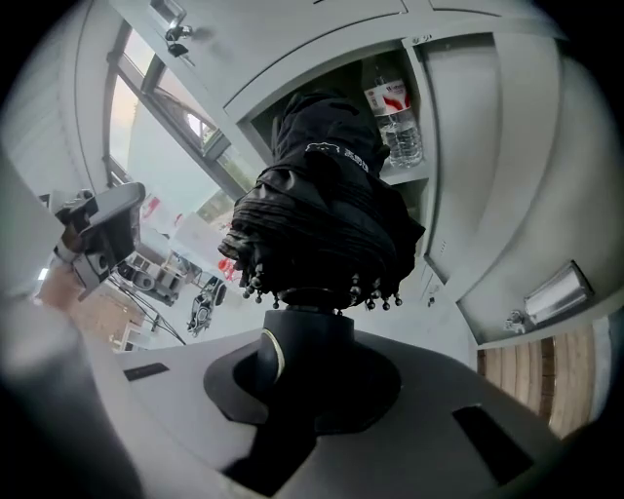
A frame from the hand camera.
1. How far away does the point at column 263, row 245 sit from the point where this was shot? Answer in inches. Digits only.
3.5
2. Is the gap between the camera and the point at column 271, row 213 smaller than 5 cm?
No.
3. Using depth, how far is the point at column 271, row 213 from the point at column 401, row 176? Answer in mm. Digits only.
298
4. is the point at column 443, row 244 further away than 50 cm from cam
No.
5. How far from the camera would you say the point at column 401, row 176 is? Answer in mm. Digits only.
259
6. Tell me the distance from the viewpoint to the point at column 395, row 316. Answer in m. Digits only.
0.735
